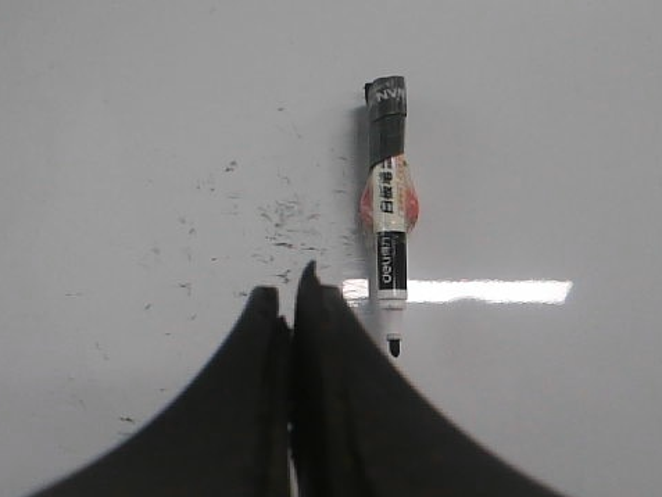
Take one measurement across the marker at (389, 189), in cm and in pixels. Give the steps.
Actual span ≈ 13.2 cm
Endpoints: (389, 77), (389, 351)
Span in the image = 351 - 77 = 274 px
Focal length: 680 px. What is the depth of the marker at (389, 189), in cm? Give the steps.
Depth = focal length × actual span / span in the image = 680 × 13.2 / 274 = 32.8 cm
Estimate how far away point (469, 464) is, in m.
0.067
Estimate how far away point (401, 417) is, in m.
0.077
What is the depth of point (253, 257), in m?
0.345
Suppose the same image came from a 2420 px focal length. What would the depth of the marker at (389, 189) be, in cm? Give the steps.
Depth = focal length × actual span / span in the image = 2420 × 13.2 / 274 = 116.6 cm
